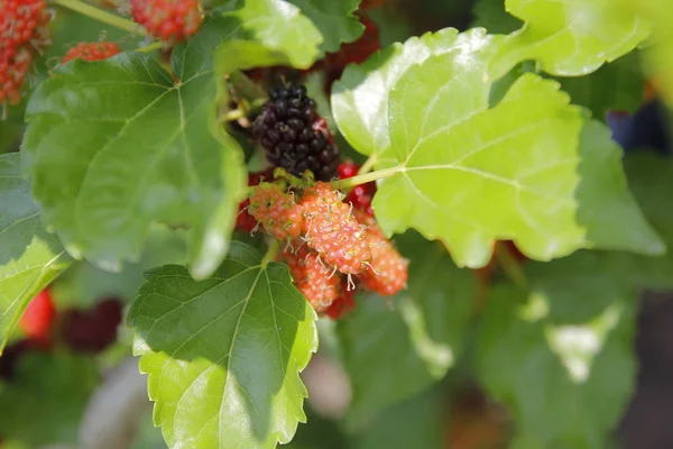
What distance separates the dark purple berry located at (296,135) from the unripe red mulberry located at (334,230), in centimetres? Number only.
3.1
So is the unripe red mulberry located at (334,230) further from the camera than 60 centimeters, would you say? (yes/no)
no
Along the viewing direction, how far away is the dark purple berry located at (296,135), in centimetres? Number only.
26.4
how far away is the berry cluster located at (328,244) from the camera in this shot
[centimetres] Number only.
24.6
